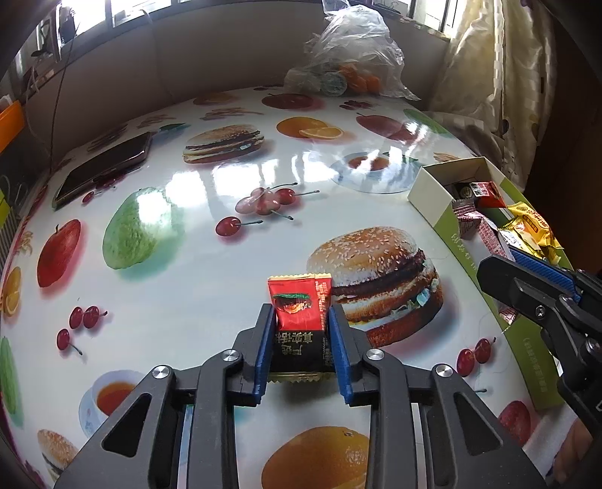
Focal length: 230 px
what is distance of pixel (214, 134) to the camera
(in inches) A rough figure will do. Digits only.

10

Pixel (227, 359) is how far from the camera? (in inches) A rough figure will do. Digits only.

3

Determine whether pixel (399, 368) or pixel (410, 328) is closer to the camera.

pixel (399, 368)

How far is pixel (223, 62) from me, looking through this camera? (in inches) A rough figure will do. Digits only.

13

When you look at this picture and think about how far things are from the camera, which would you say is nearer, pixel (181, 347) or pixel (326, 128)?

pixel (181, 347)

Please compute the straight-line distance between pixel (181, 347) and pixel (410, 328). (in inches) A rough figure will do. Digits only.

5

